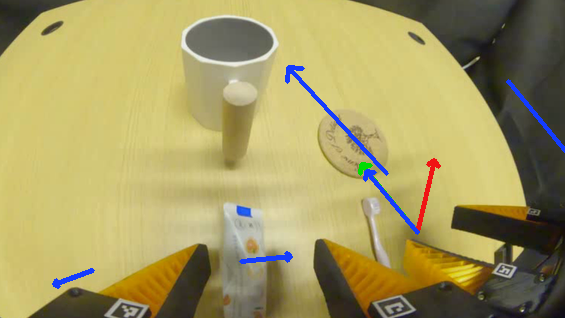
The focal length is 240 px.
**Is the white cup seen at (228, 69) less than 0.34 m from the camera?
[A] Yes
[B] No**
A

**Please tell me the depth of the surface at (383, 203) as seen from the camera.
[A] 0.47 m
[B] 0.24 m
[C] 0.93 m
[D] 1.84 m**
B

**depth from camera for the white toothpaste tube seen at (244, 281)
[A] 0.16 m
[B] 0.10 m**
A

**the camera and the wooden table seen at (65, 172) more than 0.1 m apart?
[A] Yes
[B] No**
A

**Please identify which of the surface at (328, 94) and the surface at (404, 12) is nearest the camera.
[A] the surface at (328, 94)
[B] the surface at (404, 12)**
A

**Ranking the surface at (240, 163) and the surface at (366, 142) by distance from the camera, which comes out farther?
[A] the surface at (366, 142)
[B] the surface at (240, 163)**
A

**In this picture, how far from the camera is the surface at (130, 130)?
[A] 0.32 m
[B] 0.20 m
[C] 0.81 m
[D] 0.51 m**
B

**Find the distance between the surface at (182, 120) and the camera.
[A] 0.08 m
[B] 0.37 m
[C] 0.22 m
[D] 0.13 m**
C

